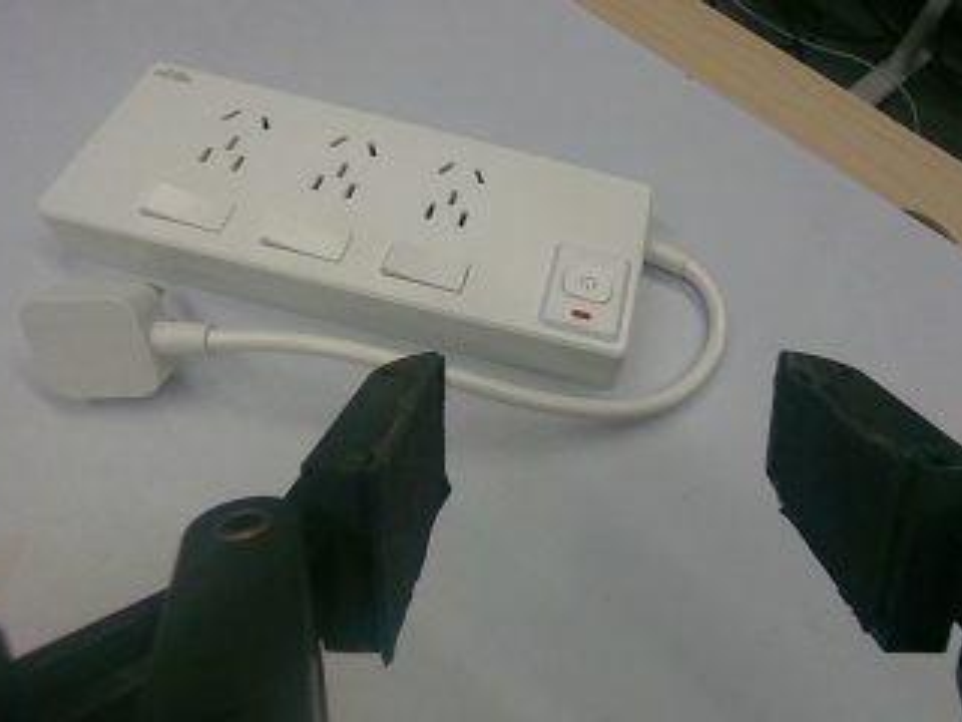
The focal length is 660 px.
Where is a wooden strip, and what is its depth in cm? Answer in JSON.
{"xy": [906, 172], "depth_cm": 37.2}
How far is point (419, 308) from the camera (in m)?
0.230
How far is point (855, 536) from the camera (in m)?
0.080
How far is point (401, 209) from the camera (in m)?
0.249
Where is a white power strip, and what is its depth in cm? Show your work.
Location: (350, 227)
Edge pixels: (80, 150), (634, 289)
Size in the image = √((634 - 80)² + (289 - 150)²) = 571 px
Real size ≈ 21.4 cm
Distance from the camera = focal length × real size / size in the image = 660 × 21.4 / 571 = 24.7 cm
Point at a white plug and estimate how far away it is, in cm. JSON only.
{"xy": [85, 344], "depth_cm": 20.3}
